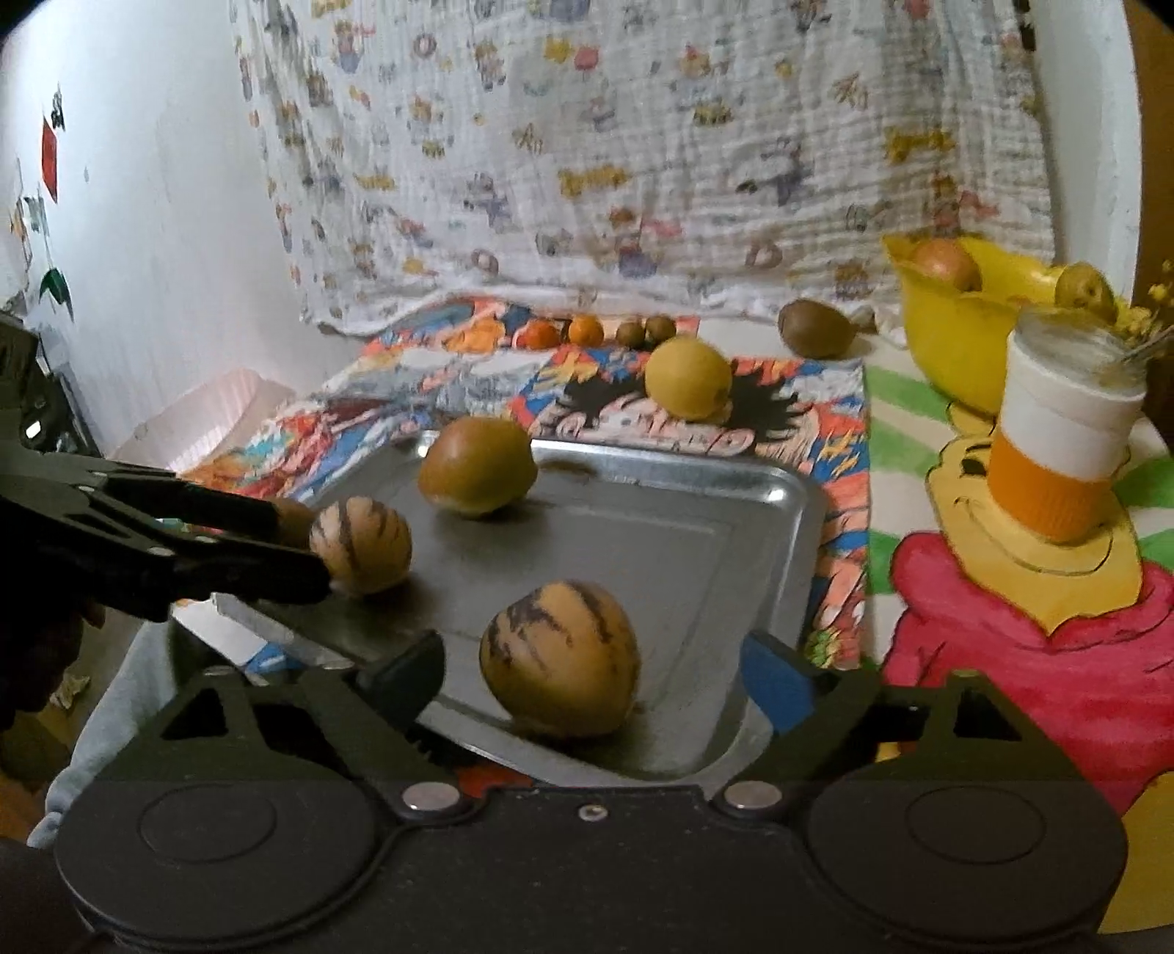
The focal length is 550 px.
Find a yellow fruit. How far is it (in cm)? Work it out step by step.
Pixel: (688, 378)
Edges: (670, 412), (707, 345)
Size in the image = √((707 - 670)² + (412 - 345)²) = 77 px
True size ≈ 5.2 cm
Depth = focal length × true size / size in the image = 550 × 5.2 / 77 = 37.1 cm
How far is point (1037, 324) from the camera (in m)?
0.205
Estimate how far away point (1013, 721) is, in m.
0.062
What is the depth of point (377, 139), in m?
0.537
